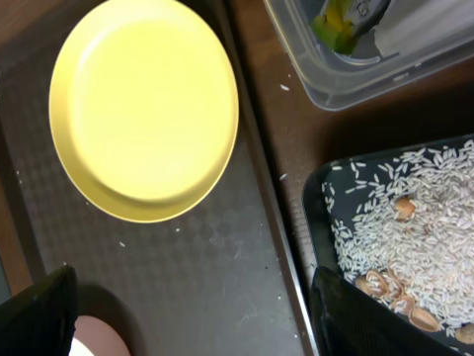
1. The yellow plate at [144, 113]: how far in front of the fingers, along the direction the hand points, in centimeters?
Approximately 20.5 cm.
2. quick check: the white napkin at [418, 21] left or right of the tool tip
Right.
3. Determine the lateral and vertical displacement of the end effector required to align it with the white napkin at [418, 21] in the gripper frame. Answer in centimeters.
11.6 cm right and 7.6 cm up.
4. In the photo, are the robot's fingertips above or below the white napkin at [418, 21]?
Below.
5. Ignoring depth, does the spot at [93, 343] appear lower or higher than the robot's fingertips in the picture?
Lower.
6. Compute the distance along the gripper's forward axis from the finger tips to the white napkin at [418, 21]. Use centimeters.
Approximately 11.0 cm.
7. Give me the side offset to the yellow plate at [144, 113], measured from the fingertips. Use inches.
1.6 in left.
